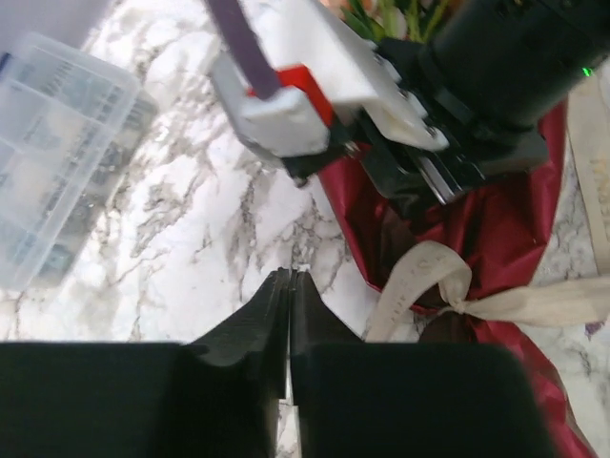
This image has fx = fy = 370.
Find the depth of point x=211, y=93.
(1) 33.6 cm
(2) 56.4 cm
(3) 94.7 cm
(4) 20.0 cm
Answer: 1
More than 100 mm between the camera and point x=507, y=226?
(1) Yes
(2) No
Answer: 1
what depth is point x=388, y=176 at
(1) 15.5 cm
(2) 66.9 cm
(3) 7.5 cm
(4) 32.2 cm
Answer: 1
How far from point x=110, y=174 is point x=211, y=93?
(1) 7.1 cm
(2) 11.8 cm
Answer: 2
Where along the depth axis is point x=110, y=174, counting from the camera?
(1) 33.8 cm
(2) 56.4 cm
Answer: 1
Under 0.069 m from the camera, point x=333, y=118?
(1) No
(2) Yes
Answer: 1
